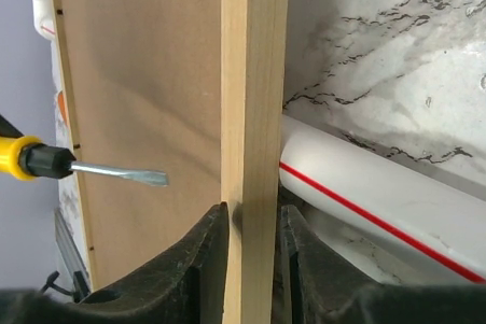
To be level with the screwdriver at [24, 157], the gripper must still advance 3.0 cm.
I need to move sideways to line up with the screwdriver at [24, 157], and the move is 9.5 cm left.
